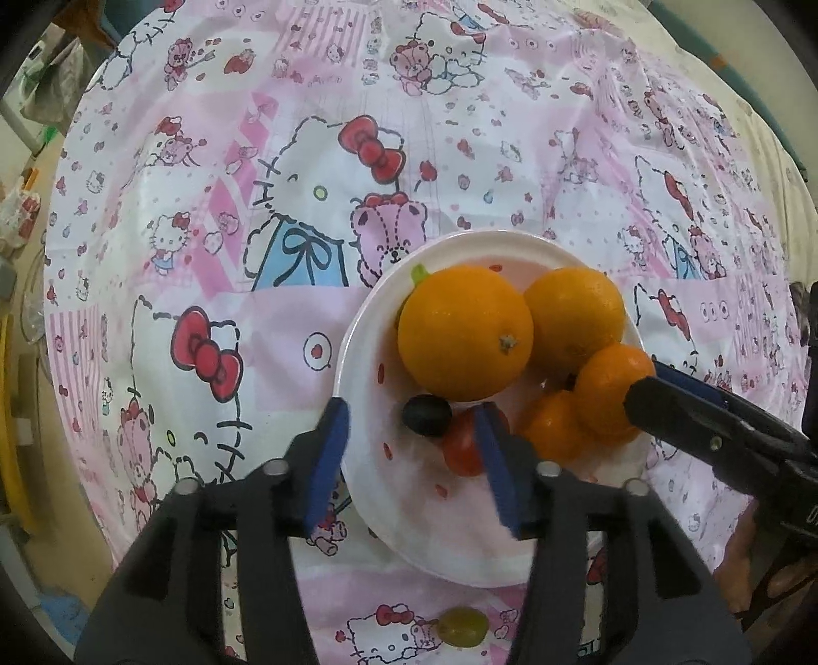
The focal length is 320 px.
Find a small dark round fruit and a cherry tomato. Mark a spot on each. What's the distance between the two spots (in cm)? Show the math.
Small dark round fruit: at (427, 414), depth ≈ 14.4 cm
Cherry tomato: at (461, 456), depth ≈ 13.5 cm
Gap in the image plane ≈ 2.4 cm
Depth gap = 14.4 - 13.5 = 0.9 cm
Distance = √(gap in the image plane² + depth gap²) = √(2.4² + 0.9²) = 2.6 cm
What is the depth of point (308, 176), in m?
0.164
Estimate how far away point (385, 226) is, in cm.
16.9
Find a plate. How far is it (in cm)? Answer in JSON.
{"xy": [435, 518], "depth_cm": 13.9}
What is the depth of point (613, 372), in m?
0.117
